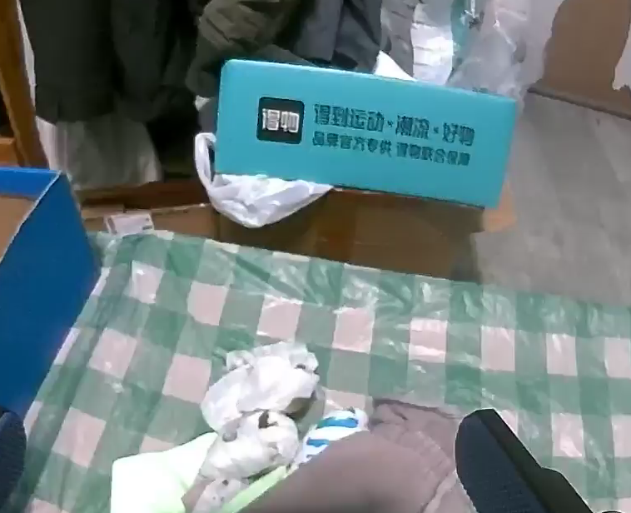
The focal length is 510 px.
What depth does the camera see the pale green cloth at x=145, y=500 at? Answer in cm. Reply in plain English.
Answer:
The distance from the camera to the pale green cloth at x=145, y=500 is 28.2 centimeters.
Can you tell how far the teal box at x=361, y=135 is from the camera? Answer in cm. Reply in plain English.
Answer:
In this image, the depth of the teal box at x=361, y=135 is roughly 57.0 centimeters.
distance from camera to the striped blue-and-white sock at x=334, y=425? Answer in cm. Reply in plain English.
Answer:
The range from the camera to the striped blue-and-white sock at x=334, y=425 is 29.9 centimeters.
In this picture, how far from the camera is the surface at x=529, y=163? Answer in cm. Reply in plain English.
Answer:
The surface at x=529, y=163 is at a depth of 127.1 centimeters.
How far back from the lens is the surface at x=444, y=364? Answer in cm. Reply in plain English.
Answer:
The distance from the camera to the surface at x=444, y=364 is 38.4 centimeters.
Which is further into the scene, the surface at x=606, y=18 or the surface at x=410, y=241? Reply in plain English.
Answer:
Of the surface at x=606, y=18 and the surface at x=410, y=241, the more distant from the viewpoint is the surface at x=606, y=18.
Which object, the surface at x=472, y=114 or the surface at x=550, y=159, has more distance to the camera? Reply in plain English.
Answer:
Between the surface at x=472, y=114 and the surface at x=550, y=159, the one lying at greater depth is the surface at x=550, y=159.
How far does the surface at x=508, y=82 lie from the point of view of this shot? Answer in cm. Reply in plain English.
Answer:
The z-distance from the camera to the surface at x=508, y=82 is 58.5 centimeters.
